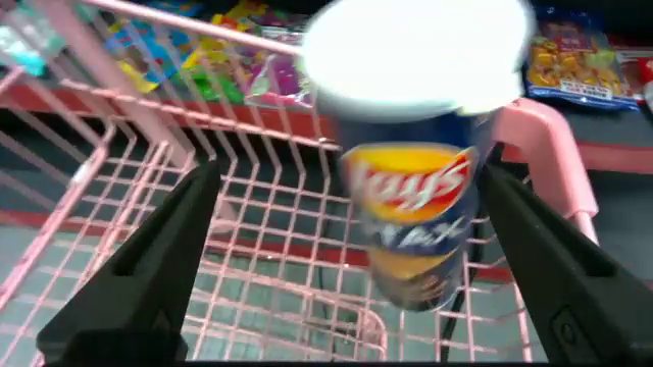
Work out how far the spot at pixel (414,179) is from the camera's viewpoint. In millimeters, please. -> 121 mm.
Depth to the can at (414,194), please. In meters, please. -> 0.127 m.
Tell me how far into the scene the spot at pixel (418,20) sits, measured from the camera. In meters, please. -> 0.107 m.
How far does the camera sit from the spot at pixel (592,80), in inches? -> 20.0 in.
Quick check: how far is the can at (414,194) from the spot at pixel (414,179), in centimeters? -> 0.8 cm.
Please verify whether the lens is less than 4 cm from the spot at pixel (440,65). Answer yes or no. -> No.
